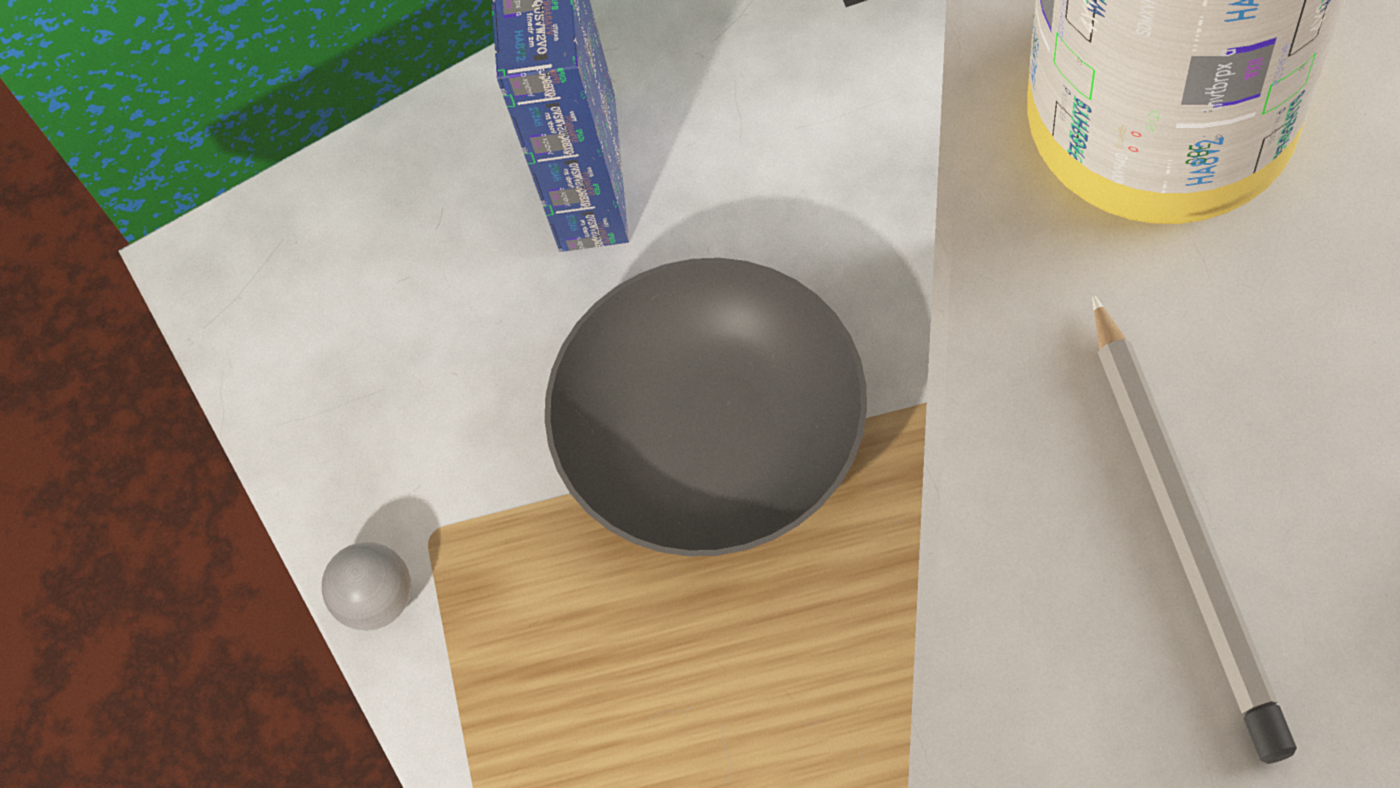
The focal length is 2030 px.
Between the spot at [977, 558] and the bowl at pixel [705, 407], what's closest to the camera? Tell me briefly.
The spot at [977, 558], it seems.

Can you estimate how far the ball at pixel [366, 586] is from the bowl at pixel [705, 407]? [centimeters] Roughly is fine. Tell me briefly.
About 19 cm.

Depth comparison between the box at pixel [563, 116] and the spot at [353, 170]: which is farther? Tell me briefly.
The spot at [353, 170], by depth.

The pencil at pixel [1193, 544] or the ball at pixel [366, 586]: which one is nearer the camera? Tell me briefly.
Should be the pencil.

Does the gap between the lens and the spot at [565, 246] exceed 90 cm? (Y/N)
Y

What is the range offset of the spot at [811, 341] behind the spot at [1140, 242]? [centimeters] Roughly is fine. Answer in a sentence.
The gap is 55 cm.

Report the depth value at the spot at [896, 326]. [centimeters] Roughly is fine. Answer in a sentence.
Its depth is about 105 cm.

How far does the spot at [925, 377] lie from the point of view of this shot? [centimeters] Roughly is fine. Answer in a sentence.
It's about 103 cm away.

